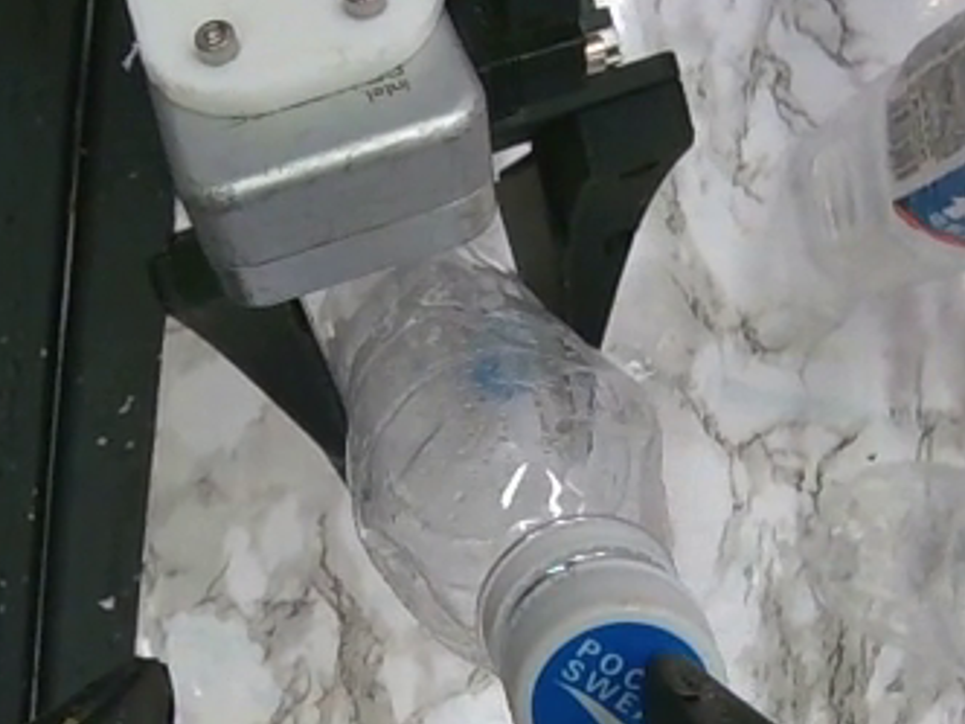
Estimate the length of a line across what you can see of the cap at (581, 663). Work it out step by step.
Real span ≈ 2.9 cm
Endpoints: (508, 693), (702, 615)
Apparent span = √((702 - 508)² + (693 - 615)²) = 209 px
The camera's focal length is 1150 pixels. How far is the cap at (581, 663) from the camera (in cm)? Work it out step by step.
Distance = focal length × real span / apparent span = 1150 × 2.9 / 209 = 16.0 cm
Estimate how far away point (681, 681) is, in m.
0.129
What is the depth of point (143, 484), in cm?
40.0
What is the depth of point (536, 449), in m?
0.190
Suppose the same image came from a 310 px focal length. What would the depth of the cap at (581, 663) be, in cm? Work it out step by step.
Distance = focal length × real span / apparent span = 310 × 2.9 / 209 = 4.3 cm
